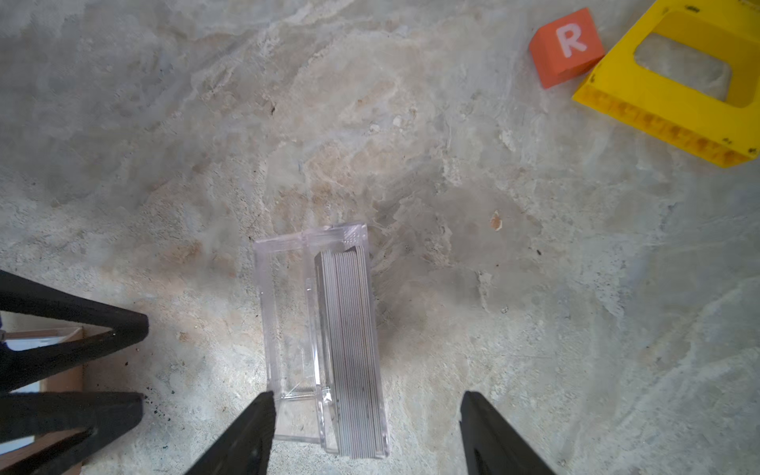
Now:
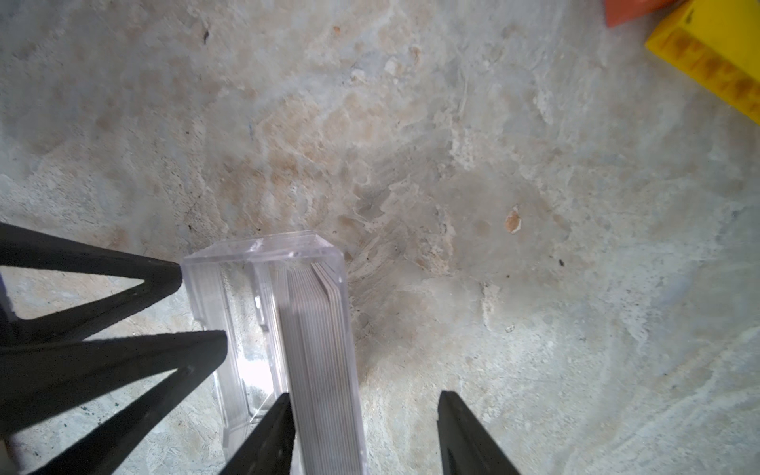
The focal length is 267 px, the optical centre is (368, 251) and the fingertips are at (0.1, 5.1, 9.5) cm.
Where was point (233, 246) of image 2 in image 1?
[282, 237]
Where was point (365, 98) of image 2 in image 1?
[380, 142]
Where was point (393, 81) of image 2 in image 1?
[399, 130]
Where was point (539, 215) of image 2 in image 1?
[515, 216]
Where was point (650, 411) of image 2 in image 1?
[643, 384]
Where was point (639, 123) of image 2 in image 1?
[579, 147]
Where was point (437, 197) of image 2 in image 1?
[435, 207]
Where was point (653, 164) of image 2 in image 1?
[596, 175]
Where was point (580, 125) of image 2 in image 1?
[536, 151]
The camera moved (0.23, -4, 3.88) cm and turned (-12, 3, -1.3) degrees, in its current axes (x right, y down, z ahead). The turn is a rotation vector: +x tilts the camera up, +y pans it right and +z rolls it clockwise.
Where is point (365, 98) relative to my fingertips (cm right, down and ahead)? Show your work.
In image 1: (380, 142)
Lens distortion: small
With the camera's turn undone = (380, 142) rotated by (12, -3, 1.3) degrees = (370, 70)
Shift in y = 70 - 98 = -28 px
Pixels from centre = 70 - 251 = -181 px
Depth = (focal length · move down - pixels from centre · move ahead) / shift = (267 · (-4) - (-181) · 3.88) / (-28) = (-1068 - (-702.28)) / (-28) = -365.72 / (-28) = 13.1 cm
Right of the camera ≈ -0.1 cm
Down from the camera ≈ -7.0 cm
From the fingertips = (right, down, depth) - fingertips = (-0.1, -7.0, 13.1) - (0.1, 5.1, 9.5) = (-0.2, -12.1, 3.6) cm
Between the fingers? no
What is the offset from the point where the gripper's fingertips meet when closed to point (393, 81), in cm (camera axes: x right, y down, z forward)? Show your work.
In image 1: (399, 130)
Lens distortion: small
With the camera's turn undone = (399, 130) rotated by (12, -3, 1.3) degrees = (392, 56)
Shift in y = 56 - 81 = -25 px
Pixels from centre = 56 - 251 = -195 px
Depth = (focal length · move down - pixels from centre · move ahead) / shift = (267 · (-4) - (-195) · 3.88) / (-25) = (-1068 - (-756.6)) / (-25) = -311.4 / (-25) = 12.5 cm
Right of the camera ≈ 1.2 cm
Down from the camera ≈ -7.5 cm
From the fingertips = (right, down, depth) - fingertips = (1.2, -7.5, 12.5) - (0.1, 5.1, 9.5) = (1.1, -12.6, 3.0) cm
Between the fingers? no
